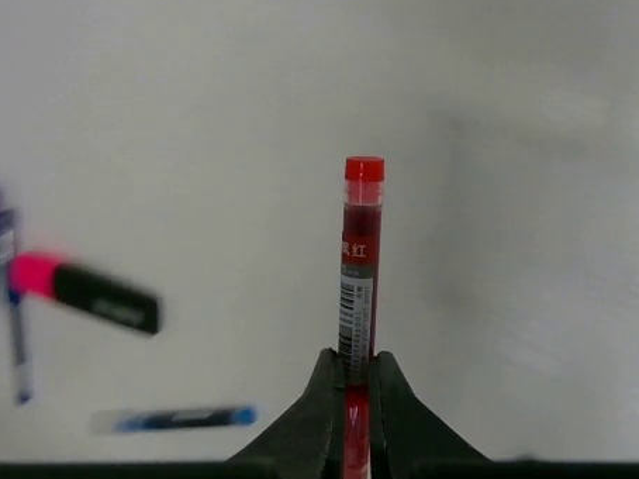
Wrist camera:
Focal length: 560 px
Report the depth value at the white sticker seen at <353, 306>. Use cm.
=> I'd say 13.8 cm.
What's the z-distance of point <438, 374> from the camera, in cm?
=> Roughly 25.5 cm from the viewpoint.
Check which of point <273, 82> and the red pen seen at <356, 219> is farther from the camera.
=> point <273, 82>
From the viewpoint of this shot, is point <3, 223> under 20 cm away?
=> no
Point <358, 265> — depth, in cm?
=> Roughly 13.5 cm from the viewpoint.
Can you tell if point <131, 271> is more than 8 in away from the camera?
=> yes
